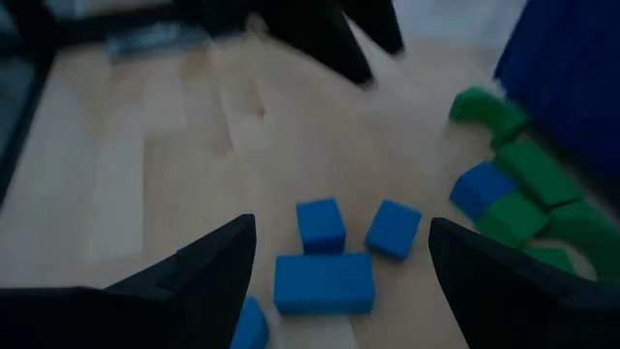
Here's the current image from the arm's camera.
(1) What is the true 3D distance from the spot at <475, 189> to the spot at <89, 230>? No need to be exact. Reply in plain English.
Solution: Approximately 30 cm.
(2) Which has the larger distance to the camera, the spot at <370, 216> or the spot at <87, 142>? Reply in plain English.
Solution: My answer is the spot at <87, 142>.
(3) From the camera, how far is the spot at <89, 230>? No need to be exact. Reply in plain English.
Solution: It's 25 cm away.
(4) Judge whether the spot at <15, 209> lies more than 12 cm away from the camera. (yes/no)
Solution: yes
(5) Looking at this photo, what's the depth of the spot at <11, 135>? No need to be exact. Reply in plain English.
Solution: The spot at <11, 135> sits about 33 cm away.
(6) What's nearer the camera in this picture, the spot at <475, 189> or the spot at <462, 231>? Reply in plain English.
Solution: Should be the spot at <462, 231>.
